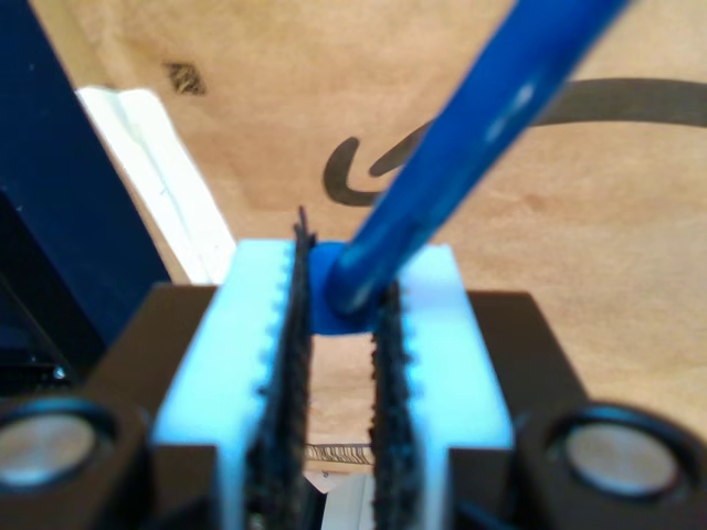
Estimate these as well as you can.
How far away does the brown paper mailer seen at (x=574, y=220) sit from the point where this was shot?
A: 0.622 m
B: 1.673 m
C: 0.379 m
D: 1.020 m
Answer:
C
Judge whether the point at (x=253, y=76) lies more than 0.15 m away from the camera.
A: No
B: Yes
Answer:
B
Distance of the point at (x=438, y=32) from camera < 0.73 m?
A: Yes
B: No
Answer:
A
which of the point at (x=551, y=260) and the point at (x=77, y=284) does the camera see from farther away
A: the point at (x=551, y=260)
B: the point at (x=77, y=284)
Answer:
B
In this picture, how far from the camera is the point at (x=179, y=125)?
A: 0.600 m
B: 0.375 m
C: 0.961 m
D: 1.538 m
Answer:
B
